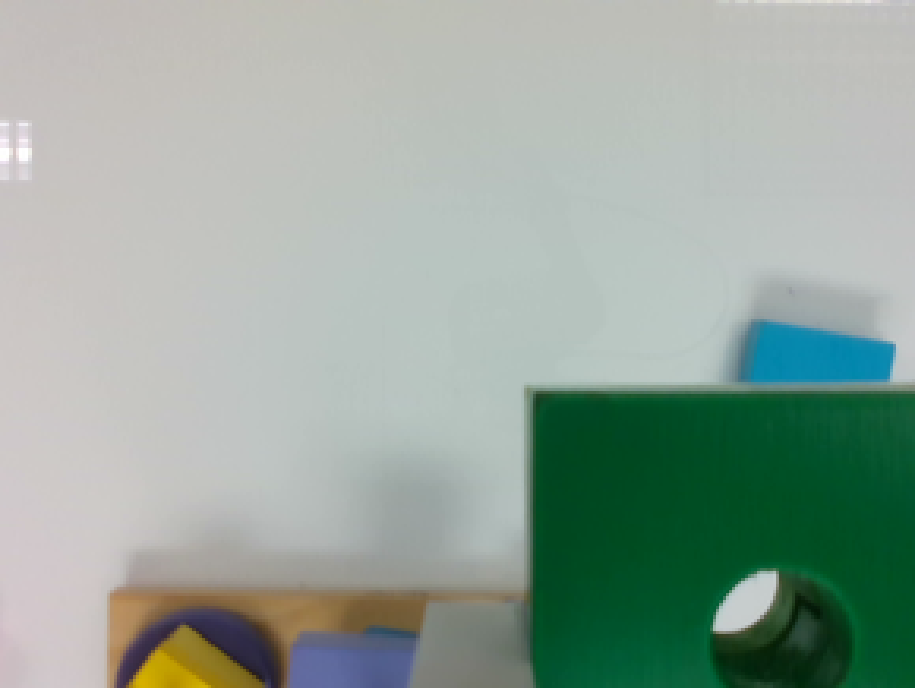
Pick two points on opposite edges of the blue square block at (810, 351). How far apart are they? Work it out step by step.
Actual span ≈ 7.4 cm
Edge pixels: (746, 351), (894, 351)
Span in pixels = 894 − 746 = 148 px
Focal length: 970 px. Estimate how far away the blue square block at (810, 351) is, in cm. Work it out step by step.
Distance from the camera = focal length × actual span ÷ span in pixels = 970 × 7.4 ÷ 148 = 48.5 cm
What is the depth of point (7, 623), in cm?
50.6
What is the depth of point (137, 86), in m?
0.499
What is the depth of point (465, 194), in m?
0.506
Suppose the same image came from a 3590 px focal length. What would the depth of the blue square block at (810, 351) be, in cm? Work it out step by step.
Distance from the camera = focal length × actual span ÷ span in pixels = 3590 × 7.4 ÷ 148 = 179.5 cm
